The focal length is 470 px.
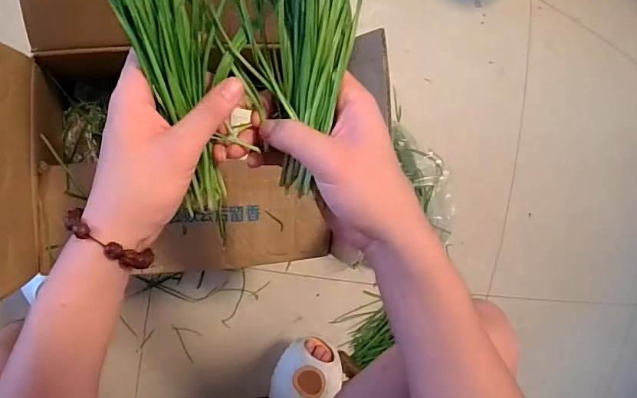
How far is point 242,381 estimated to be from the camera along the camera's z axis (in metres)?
0.932

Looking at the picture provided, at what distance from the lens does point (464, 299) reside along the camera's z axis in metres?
0.313

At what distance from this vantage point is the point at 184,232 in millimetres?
557

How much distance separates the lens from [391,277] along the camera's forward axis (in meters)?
0.317

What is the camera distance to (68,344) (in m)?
0.241

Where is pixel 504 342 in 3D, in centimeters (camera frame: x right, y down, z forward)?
(17.3, 13.0, 39.5)

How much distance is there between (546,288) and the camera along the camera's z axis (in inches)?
46.33

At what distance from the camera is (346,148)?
288mm

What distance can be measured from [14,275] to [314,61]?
0.364 meters

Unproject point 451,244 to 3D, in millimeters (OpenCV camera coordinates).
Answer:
(312, 105, 1067)

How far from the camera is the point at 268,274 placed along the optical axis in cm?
92.2

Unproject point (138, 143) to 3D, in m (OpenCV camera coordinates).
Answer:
(-0.108, -0.034, 0.269)

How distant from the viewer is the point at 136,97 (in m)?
0.272

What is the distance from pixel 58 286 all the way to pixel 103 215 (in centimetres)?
5.1
